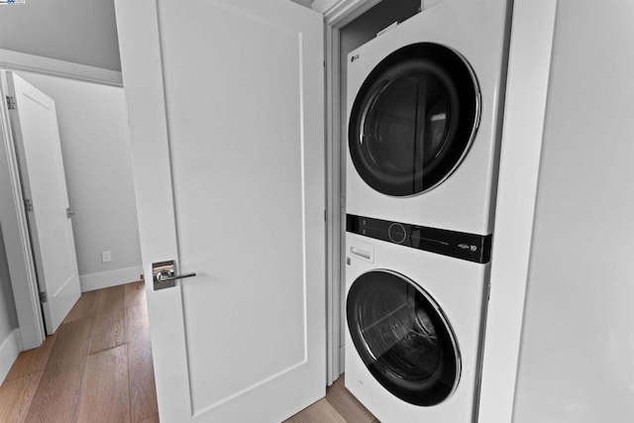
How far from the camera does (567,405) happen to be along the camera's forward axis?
2.26 ft

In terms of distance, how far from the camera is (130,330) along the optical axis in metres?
2.09

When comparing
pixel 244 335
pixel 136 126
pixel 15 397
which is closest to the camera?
pixel 136 126

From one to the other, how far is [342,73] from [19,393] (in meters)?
2.63

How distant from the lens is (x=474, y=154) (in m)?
0.79

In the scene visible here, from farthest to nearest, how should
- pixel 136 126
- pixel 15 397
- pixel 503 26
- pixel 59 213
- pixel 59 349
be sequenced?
pixel 59 213, pixel 59 349, pixel 15 397, pixel 136 126, pixel 503 26

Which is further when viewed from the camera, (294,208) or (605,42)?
(294,208)

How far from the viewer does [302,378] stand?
4.45 ft

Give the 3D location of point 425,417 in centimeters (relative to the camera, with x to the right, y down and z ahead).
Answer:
(43, 82, 101)

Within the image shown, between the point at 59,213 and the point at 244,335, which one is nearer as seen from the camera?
the point at 244,335

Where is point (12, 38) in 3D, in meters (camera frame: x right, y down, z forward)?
(-1.71, -0.97, 1.42)

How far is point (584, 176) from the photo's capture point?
620 mm

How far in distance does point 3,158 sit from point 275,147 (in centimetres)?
195

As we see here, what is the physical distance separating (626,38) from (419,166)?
528 millimetres

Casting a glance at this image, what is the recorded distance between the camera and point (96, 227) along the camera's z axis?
111 inches

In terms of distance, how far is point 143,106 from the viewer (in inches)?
34.4

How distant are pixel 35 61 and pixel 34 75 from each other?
156cm

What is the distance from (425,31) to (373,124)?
0.36 metres

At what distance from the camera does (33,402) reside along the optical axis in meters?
1.42

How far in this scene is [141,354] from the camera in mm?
1807

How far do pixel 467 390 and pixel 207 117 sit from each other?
1379 millimetres

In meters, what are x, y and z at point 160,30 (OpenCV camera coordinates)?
(-0.55, -0.64, 0.89)
